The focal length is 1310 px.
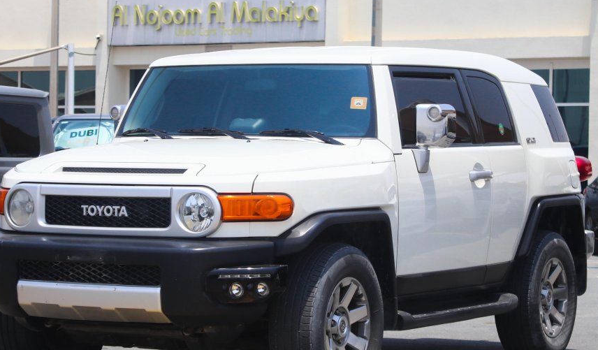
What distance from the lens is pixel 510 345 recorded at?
8.98m

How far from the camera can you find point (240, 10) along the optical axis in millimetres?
35121

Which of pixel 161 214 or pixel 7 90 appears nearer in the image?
pixel 161 214

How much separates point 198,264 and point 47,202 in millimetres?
987

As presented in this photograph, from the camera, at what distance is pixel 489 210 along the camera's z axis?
8.42 m

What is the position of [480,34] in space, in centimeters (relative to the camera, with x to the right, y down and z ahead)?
(443, -343, 3231)

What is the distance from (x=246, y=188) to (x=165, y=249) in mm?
508

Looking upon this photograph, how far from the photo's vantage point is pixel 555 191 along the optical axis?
9264mm

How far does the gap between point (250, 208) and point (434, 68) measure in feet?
7.61

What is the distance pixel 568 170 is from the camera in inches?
375

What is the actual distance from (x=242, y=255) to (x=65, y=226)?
0.99m

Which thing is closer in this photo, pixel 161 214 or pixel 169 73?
pixel 161 214

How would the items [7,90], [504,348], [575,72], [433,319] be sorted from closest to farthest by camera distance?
[433,319] < [504,348] < [7,90] < [575,72]

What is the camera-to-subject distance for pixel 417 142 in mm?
7693

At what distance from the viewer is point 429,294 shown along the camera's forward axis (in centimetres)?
804

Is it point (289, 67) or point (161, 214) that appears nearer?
point (161, 214)

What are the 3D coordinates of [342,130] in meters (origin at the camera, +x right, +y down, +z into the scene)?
(0.25, -0.25, 7.60)

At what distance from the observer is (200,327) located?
6.65m

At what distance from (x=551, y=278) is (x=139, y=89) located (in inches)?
125

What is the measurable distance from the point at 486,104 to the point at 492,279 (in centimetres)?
117

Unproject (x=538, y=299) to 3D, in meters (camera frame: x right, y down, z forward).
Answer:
(1.63, 0.84, 8.94)

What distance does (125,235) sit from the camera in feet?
21.6

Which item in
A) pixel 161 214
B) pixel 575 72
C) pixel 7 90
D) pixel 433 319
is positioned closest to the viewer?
pixel 161 214
